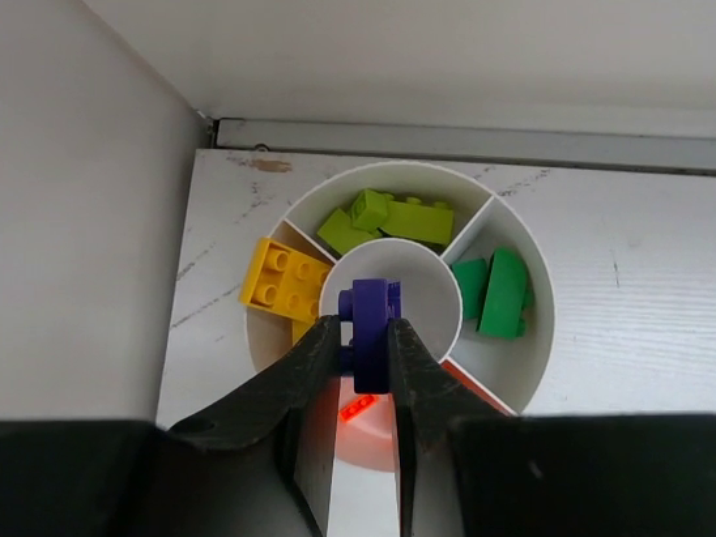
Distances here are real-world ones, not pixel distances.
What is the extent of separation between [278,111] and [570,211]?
214 millimetres

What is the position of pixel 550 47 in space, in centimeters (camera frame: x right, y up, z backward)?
(10.0, 11.5, -26.0)

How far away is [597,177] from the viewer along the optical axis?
32.5 cm

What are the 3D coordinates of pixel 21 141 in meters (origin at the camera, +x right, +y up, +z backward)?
(-0.156, 0.059, -0.243)

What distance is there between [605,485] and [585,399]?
1.018ft

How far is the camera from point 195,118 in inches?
15.34

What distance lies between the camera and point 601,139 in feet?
1.125

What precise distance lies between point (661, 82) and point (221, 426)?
31.6cm

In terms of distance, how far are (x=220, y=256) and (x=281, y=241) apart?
118 millimetres

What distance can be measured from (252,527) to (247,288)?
0.579 feet

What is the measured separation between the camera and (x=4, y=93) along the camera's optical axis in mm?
232

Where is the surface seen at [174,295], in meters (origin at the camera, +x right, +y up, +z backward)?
(-0.128, -0.019, -0.364)

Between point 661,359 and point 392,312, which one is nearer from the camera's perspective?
point 392,312

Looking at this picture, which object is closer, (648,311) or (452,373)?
(452,373)

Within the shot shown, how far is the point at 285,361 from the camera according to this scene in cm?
10.6

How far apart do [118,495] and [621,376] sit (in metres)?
0.329

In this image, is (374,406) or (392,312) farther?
(374,406)

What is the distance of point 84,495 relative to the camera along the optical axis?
0.105 ft

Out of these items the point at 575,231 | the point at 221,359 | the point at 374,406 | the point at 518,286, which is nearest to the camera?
the point at 518,286

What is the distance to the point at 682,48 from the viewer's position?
24.8cm

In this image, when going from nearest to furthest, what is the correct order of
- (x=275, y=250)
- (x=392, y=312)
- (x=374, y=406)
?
(x=392, y=312), (x=275, y=250), (x=374, y=406)

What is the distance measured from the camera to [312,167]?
359 millimetres

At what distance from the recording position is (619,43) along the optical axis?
0.817ft
